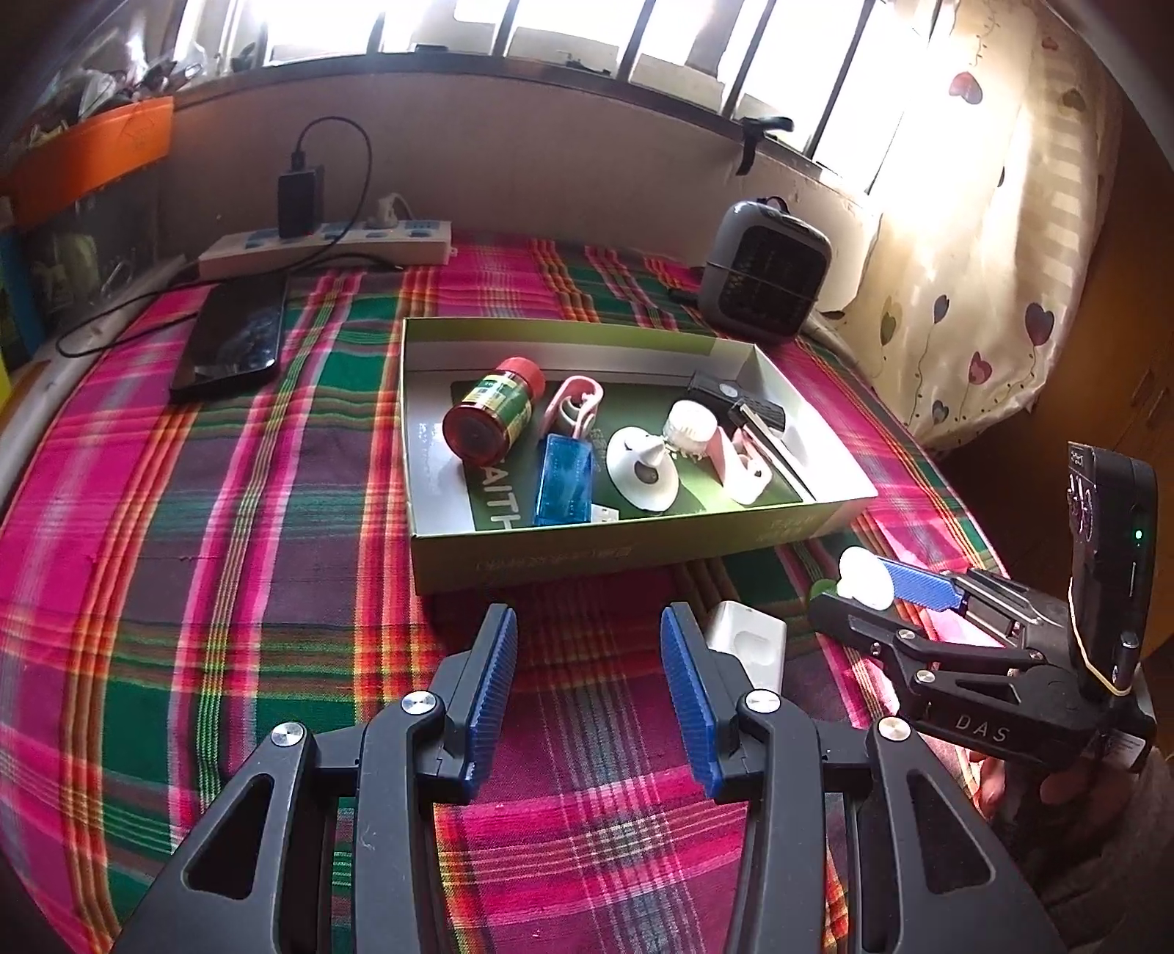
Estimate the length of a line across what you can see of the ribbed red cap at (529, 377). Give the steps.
Actual size ≈ 2.4 cm
Edges: (507, 358), (544, 389)
Apparent size = √((544 − 507)² + (389 − 358)²) = 48 px
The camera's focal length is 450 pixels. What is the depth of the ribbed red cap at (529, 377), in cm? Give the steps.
Depth = focal length × actual size ÷ apparent size = 450 × 2.4 ÷ 48 = 22.5 cm
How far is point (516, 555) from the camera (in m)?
0.15
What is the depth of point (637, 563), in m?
0.18
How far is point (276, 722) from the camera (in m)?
0.11
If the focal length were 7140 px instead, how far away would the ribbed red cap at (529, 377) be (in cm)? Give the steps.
Depth = focal length × actual size ÷ apparent size = 7140 × 2.4 ÷ 48 = 357.0 cm
